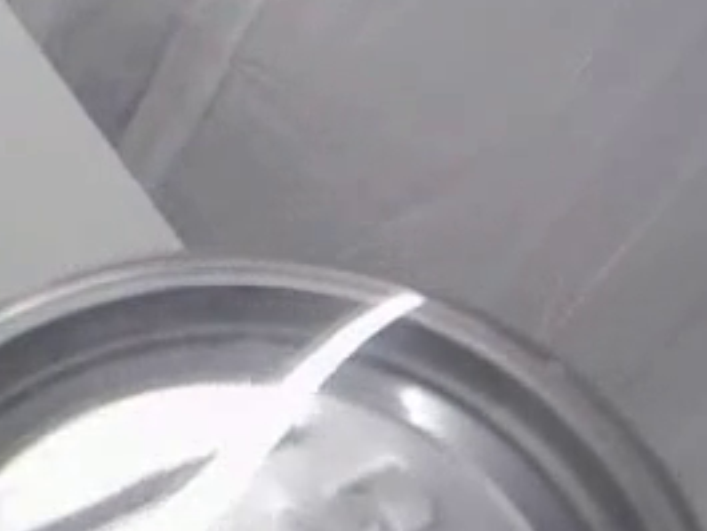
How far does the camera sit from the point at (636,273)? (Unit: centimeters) 75.7
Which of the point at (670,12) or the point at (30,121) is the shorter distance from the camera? point at (670,12)
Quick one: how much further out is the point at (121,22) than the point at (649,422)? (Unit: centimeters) 30.7
